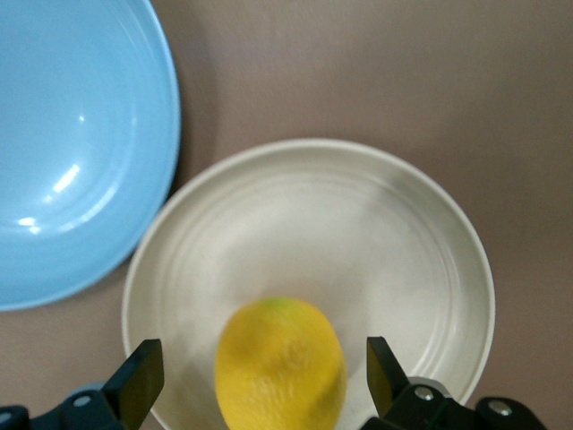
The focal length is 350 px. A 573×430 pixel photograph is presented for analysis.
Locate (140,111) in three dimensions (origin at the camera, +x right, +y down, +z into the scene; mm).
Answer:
(-70, -49, 162)

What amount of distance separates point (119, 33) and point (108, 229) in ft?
0.300

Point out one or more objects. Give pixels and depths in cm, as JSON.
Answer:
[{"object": "lemon", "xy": [280, 362], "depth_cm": 14.6}, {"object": "beige plate", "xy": [358, 224], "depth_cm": 17.4}]

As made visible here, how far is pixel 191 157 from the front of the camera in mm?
172

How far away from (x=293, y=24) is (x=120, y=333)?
0.606ft

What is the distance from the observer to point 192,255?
0.581 ft

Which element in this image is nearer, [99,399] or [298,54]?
[99,399]

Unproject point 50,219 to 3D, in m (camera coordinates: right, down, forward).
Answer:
(-0.120, 0.002, 0.173)

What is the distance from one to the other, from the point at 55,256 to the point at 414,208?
0.182m

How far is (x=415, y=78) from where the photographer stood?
0.165m

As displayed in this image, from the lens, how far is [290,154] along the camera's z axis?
16.2 centimetres

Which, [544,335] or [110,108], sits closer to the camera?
[110,108]

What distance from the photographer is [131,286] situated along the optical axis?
164 mm

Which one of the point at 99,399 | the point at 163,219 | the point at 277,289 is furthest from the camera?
the point at 277,289

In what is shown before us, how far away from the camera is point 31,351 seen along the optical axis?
0.193 meters

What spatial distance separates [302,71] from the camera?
0.533ft

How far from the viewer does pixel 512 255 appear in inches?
7.33
